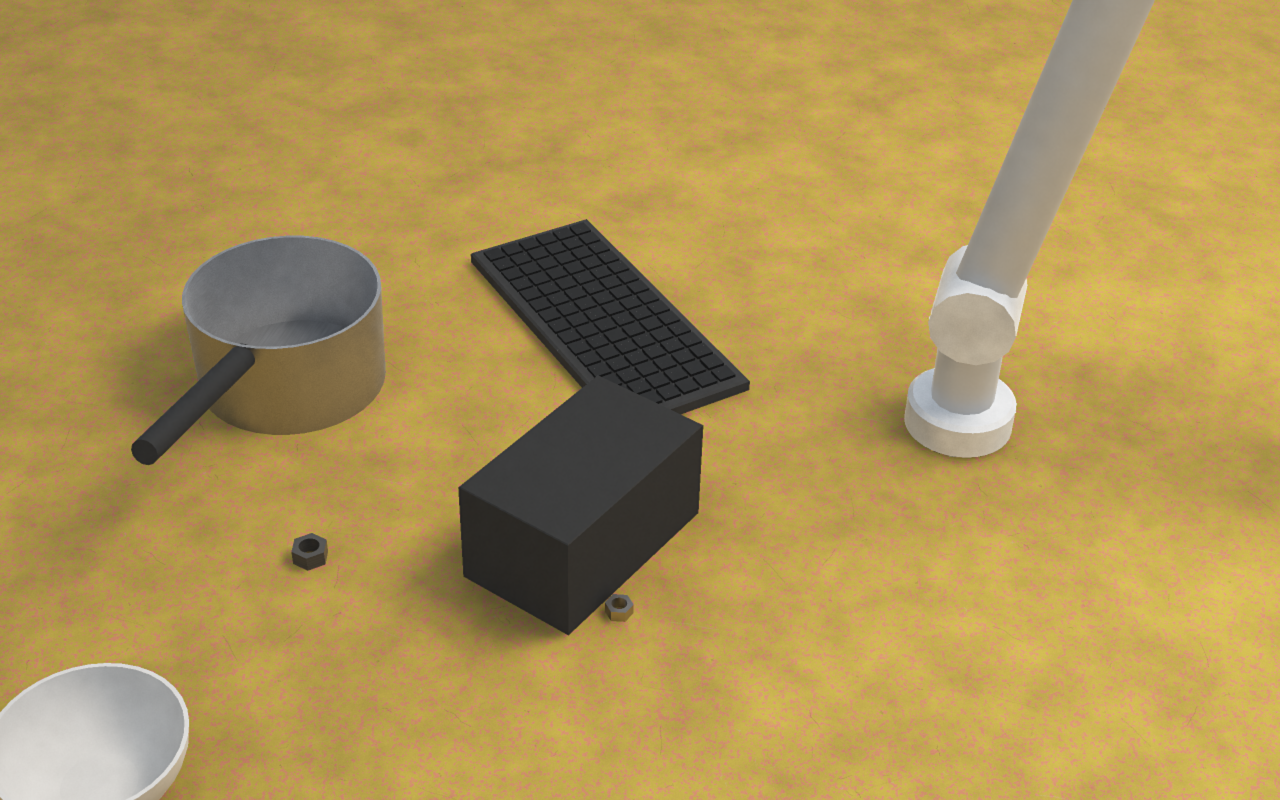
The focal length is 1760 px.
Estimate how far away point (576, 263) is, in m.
1.703
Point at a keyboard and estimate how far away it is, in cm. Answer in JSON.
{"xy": [607, 318], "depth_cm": 163.4}
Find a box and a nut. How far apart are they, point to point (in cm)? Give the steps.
Box: pixel (580, 502), depth ≈ 131.8 cm
Nut: pixel (307, 546), depth ≈ 140.4 cm
Difference across the image ≈ 22.4 cm
Depth difference = 140.4 − 131.8 = 8.6 cm
Distance = √(difference across the image² + depth difference²) = √(22.4² + 8.6²) = 24.0 cm
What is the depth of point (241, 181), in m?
1.838
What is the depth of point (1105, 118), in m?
1.979
